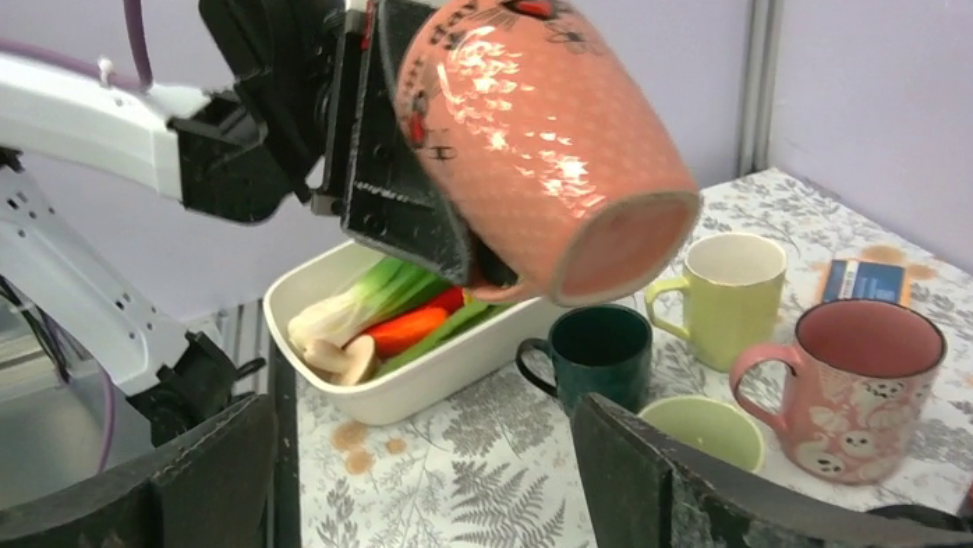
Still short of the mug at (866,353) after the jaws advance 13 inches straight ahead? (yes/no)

no

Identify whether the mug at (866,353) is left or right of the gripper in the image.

right

